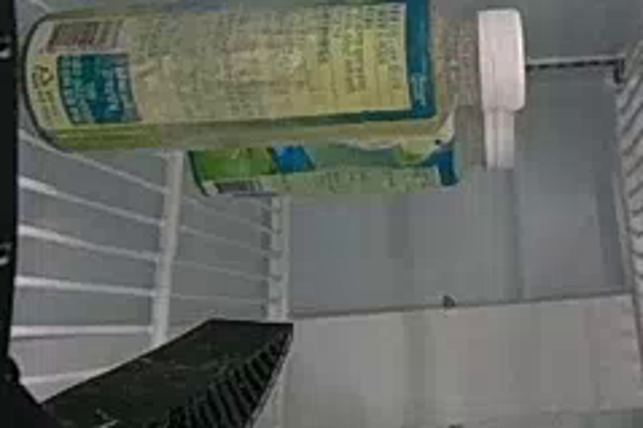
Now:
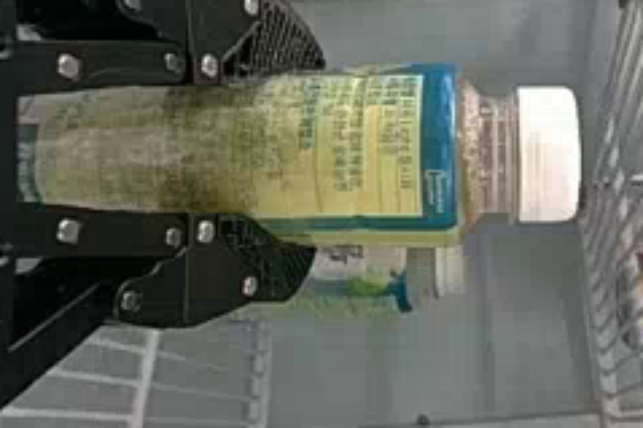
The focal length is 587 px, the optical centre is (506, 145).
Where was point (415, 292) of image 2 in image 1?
[462, 161]
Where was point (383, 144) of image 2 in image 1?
moved
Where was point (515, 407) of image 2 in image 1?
[544, 289]
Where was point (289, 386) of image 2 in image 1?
[306, 267]
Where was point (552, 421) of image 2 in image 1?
[585, 301]
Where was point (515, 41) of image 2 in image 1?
out of view
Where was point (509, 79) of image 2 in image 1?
out of view
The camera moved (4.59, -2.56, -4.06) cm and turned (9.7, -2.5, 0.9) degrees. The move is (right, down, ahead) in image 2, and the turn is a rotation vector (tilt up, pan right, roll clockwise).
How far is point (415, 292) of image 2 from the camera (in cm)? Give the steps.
In image 1: (462, 161)
Lens distortion: small
Corrected for the turn = (462, 161) rotated by (-9.7, 2.5, -0.9) degrees = (488, 262)
Parallax in x = 488 − 415 = 73 px
Pixels from centre = 488 − 506 = -18 px
Depth = (focal length × move right − pixels from centre × move ahead) / parallax = (587 × 4.59 − (-18) × (-4.06)) / 73 = (2694.33 − 73.08) / 73 = 2621.25 / 73 = 35.9 cm
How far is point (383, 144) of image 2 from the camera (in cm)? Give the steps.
In image 1: it moved, so can't triangulate
Depth by eye ≈ 14.7 cm
